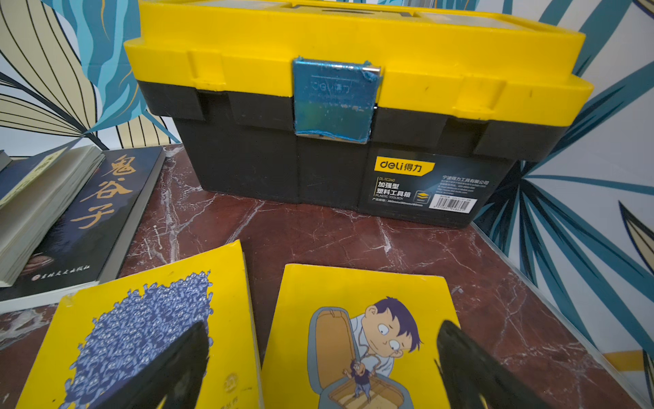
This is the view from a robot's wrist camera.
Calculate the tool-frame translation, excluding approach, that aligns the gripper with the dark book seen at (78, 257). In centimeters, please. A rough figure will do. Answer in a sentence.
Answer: The in-plane displacement from the gripper axis to the dark book seen at (78, 257) amounts to 22 centimeters left and 5 centimeters down.
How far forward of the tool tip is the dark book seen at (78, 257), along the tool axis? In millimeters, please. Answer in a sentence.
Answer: Measured along the approach axis, the fingertips are short of the dark book seen at (78, 257) by 99 millimeters.
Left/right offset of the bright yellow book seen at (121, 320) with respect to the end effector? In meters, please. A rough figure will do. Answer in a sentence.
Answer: Laterally, the bright yellow book seen at (121, 320) lies away from the gripper tips by 0.15 meters left.
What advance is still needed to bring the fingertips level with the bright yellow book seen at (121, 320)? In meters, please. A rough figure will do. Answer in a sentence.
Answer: The forward distance from the fingertips along the tool axis to the bright yellow book seen at (121, 320) is 0.05 meters.
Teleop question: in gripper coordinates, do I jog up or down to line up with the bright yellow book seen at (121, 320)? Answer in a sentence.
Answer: To aim directly at the bright yellow book seen at (121, 320), the end effector must shift, in its own frame, down.
